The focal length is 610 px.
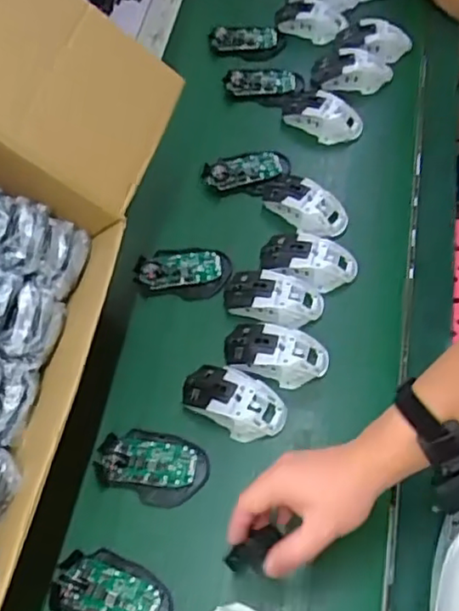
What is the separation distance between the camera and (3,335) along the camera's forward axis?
1.911ft

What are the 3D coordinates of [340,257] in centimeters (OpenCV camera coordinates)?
(13.5, -5.6, 73.7)

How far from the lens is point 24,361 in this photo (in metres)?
0.58

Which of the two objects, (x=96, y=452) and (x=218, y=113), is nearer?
(x=96, y=452)

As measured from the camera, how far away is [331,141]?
86.0 centimetres

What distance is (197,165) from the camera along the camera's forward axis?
84.7cm

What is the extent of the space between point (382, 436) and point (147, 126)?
0.45 m

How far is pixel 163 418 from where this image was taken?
0.68 metres

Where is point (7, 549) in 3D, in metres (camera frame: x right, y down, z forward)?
(-0.179, 0.198, 0.494)

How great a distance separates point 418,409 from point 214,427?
10.20 inches

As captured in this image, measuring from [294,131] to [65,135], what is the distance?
0.31m

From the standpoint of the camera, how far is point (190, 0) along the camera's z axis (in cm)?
99.0

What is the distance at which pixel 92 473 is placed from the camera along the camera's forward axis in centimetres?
63.1

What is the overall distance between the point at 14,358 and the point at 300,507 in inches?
11.68

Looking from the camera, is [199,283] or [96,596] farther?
[199,283]

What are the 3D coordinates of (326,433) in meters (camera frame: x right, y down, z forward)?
(0.107, 0.140, 0.653)

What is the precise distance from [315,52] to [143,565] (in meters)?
0.76

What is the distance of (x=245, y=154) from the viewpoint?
851mm

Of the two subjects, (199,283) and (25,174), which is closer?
(25,174)

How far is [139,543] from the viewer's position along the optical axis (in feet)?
1.98

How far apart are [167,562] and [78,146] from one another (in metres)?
0.48

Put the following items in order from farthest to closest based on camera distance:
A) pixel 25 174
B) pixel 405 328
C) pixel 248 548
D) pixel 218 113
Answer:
1. pixel 218 113
2. pixel 405 328
3. pixel 25 174
4. pixel 248 548

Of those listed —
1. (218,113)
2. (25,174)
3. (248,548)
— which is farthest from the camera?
(218,113)
